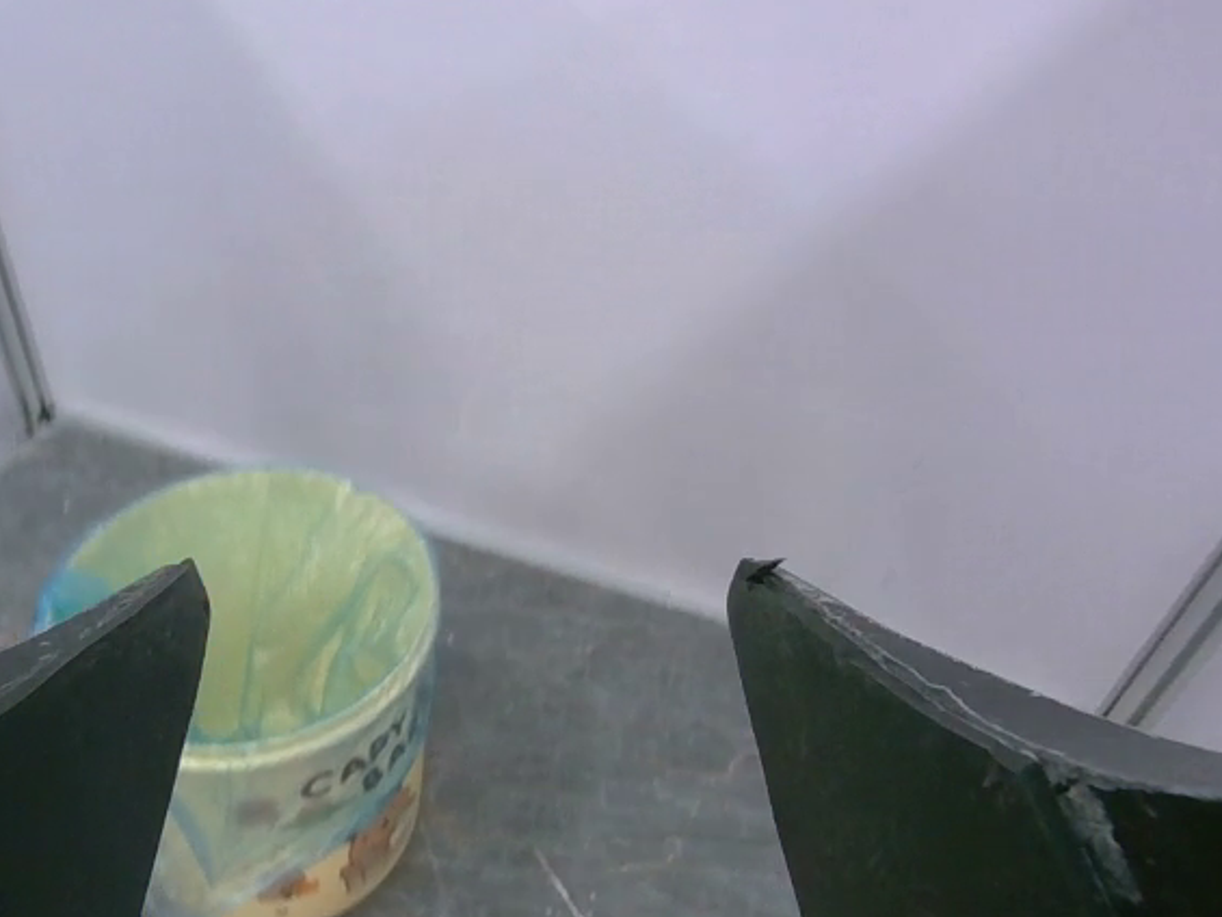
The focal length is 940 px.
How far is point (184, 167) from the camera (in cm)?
87.5
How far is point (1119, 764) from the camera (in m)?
0.071
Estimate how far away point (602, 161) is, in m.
0.718
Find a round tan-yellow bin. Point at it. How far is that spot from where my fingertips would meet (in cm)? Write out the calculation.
Where the fingertips would meet: pixel (465, 582), depth ~ 15.0 cm
Round tan-yellow bin: pixel (299, 788), depth ~ 51.6 cm
Forward = object depth - fingertip depth = 51.6 - 15.0 = 36.6 cm
Right of the fingertips ~ -9.6 cm
Down from the fingertips ~ 15.5 cm
Total distance = sqrt(forward**2 + right**2 + down**2) = sqrt(36.6**2 + (-9.6)**2 + 15.5**2) = 40.9 cm
